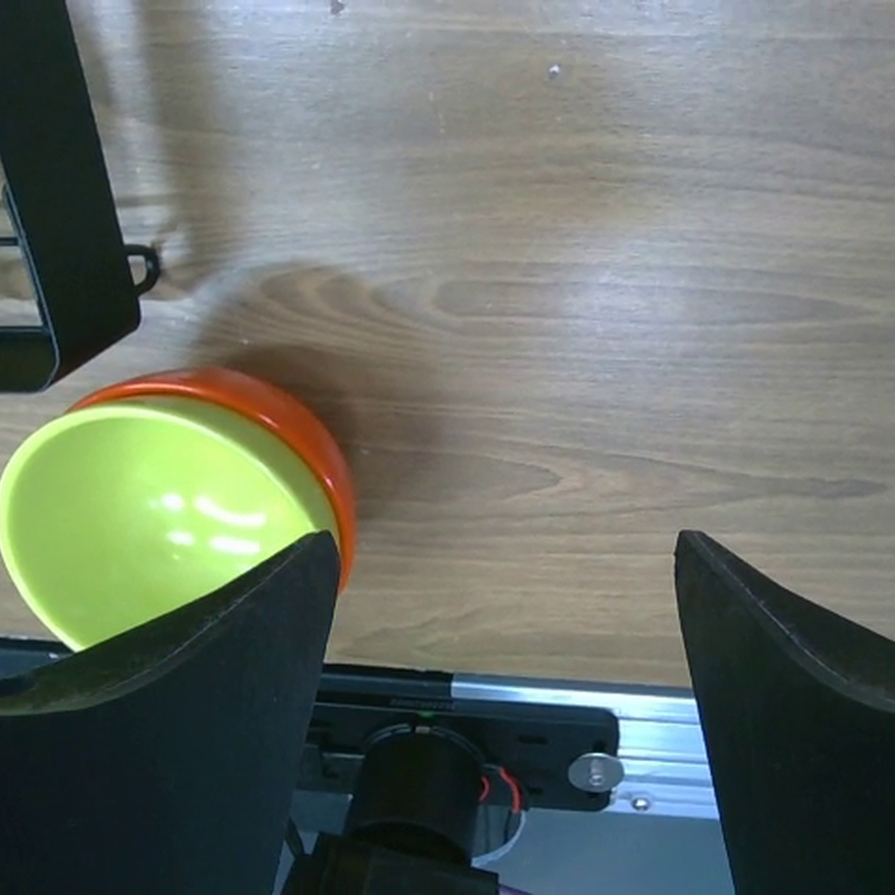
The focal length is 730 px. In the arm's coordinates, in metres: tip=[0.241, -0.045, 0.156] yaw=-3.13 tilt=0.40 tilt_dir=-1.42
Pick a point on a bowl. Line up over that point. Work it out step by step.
Bowl: pixel (137, 504)
Where the gripper would land: (536, 330)
Offset right in the image ≈ -0.146 m
Offset up in the image ≈ -0.053 m
Image right, in the arm's axes = (cos(yaw), sin(yaw)) = (cos(-3.13), sin(-3.13)) = (-1.000, -0.012)
Image up, in the arm's axes = (-sin(yaw), cos(yaw)) = (0.012, -1.000)
Move = offset right × image right + offset up × image up = -0.146 × (-1.000, -0.012) + (-0.053) × (0.012, -1.000) = (0.145, 0.055) m
Target = tip + move = (0.241, -0.045) + (0.145, 0.055) = (0.386, 0.010) m
Length of the move = √(0.145² + 0.055²) = 0.155 m
Lined up before the move (within 0.02 m)? 0.155 ≥ 0.02, so no
